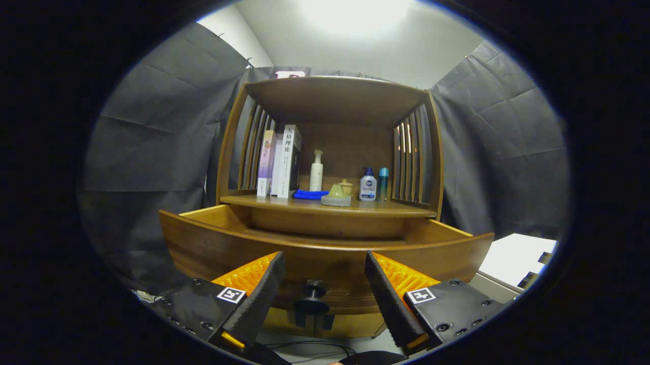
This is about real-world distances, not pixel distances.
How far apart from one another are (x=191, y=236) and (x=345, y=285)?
204 millimetres

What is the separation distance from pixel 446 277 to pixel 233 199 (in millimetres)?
454

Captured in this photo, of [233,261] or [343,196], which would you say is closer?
[233,261]

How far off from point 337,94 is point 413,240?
54.1cm

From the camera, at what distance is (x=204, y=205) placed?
80.8cm

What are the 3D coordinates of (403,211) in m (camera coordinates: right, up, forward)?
(0.175, -0.060, 0.361)

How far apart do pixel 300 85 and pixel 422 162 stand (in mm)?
447

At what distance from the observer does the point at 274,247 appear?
0.151 metres

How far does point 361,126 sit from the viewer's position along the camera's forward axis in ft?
2.278

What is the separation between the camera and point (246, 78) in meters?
1.008

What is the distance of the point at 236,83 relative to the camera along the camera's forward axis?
3.155 feet

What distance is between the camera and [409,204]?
1.637ft

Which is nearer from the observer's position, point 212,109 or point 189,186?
point 189,186

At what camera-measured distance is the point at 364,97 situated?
43.5 centimetres

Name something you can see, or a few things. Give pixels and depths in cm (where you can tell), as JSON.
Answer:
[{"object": "bench", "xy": [329, 207]}, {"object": "squat pump bottle", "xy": [367, 185], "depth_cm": 60.1}, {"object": "blue cloth", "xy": [310, 193], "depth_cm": 53.1}, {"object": "white pump bottle", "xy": [317, 171], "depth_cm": 58.8}, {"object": "small lidded cup", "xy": [347, 186]}, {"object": "drawer knob", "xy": [314, 296]}]

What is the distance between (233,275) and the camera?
0.089 metres

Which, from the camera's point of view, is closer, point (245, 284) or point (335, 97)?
point (245, 284)

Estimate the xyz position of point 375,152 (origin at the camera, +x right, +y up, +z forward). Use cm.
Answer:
(19.9, 18.6, 69.3)
